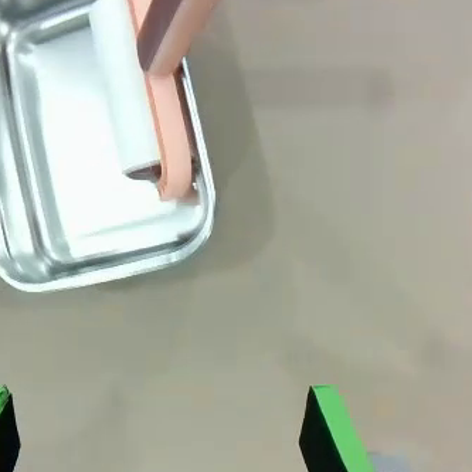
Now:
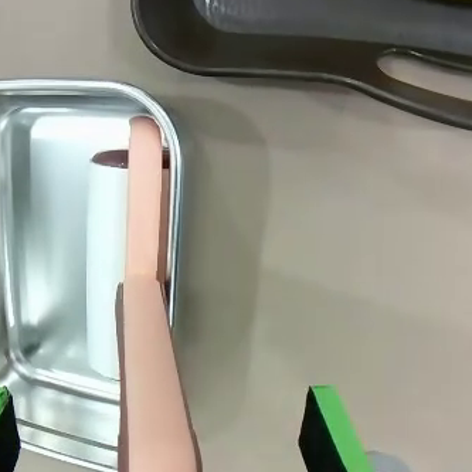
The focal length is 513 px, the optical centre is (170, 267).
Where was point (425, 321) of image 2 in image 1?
[384, 69]
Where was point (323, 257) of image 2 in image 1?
[286, 49]
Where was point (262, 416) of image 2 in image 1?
[295, 208]
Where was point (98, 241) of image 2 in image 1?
[112, 51]
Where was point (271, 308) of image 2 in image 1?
[263, 103]
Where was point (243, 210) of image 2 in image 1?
[213, 38]
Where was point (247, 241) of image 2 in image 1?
[225, 59]
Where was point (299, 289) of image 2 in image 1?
[278, 79]
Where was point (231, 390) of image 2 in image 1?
[258, 193]
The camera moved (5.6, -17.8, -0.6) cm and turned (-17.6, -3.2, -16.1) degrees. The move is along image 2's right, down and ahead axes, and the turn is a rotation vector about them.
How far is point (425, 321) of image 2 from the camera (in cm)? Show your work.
Match in image 1: (384, 69)
Lens distortion: too large to triangulate
Estimated depth ~ 22.7 cm
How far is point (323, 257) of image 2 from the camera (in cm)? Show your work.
Match in image 1: (286, 49)
Lens distortion: too large to triangulate
Estimated depth ~ 23.5 cm
